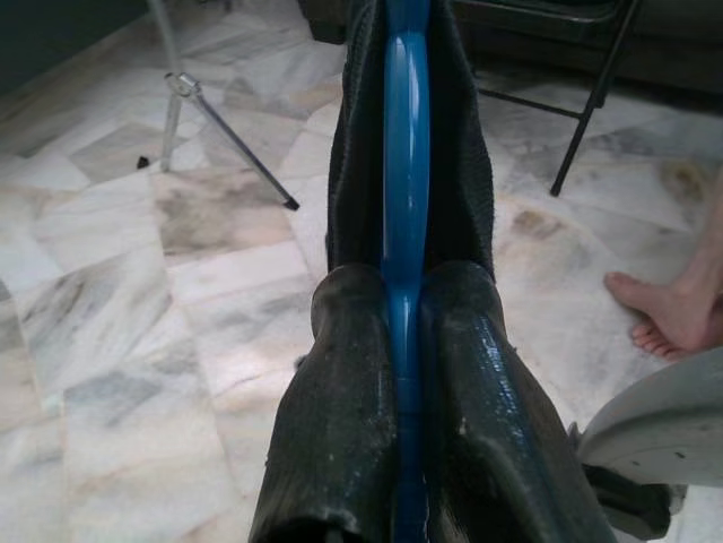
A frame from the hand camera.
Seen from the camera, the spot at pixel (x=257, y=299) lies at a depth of 89.5 centimeters.
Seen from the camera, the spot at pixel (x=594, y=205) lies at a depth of 101.7 centimeters.
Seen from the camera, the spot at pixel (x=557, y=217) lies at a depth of 100.2 centimeters.
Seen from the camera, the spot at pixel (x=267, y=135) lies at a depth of 118.1 centimeters.
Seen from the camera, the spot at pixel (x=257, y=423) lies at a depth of 76.0 centimeters.
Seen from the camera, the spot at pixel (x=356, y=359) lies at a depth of 6.4 centimeters.
